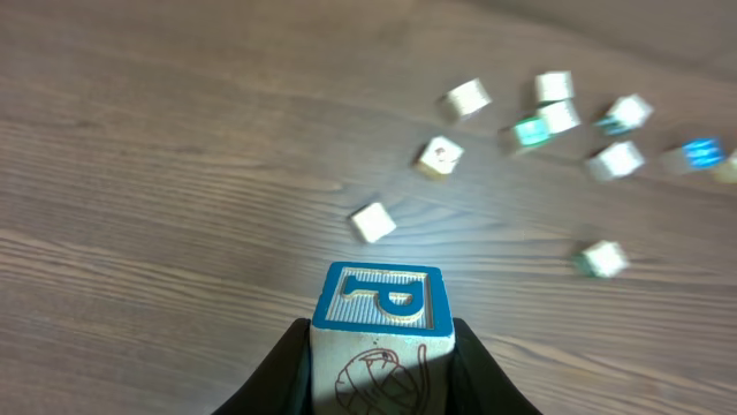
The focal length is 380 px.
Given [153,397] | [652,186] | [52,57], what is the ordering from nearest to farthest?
[153,397], [52,57], [652,186]

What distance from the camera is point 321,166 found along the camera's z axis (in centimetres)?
39.4

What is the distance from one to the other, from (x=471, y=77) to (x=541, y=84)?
0.250 ft

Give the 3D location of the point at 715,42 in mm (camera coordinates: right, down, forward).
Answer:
(440, -212, 473)

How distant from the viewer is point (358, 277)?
95mm

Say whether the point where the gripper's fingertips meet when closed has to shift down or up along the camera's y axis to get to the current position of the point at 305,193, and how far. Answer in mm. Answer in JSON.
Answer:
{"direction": "up", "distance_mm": 50}

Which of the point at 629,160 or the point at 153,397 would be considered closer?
the point at 153,397

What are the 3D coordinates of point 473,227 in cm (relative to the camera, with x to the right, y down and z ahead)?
(11.2, 2.1, 40.5)

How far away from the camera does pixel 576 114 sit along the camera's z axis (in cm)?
44.1

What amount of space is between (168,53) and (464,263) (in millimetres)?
383

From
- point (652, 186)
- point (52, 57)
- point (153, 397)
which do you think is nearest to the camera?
point (153, 397)

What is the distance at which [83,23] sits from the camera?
1.262ft

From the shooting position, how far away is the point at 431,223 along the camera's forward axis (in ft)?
1.312

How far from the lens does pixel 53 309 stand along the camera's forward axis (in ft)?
1.124

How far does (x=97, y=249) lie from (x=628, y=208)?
1.865ft

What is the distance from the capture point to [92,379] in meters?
0.338

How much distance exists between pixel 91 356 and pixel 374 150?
33.5 cm

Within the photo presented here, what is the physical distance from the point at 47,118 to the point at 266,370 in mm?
440

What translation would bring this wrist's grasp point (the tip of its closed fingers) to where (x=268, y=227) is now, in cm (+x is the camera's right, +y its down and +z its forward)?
(-10.1, -1.4, 28.2)

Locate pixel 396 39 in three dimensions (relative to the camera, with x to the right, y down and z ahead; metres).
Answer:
(0.030, -0.192, 0.426)

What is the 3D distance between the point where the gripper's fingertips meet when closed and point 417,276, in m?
0.021

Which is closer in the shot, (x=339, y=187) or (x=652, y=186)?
(x=339, y=187)

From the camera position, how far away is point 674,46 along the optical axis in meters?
0.467

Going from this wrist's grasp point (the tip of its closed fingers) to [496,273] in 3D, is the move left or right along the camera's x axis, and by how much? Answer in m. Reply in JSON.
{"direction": "right", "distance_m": 0.137}

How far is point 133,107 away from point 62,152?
0.078 m

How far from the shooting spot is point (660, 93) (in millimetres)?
460

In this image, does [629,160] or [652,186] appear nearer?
[629,160]
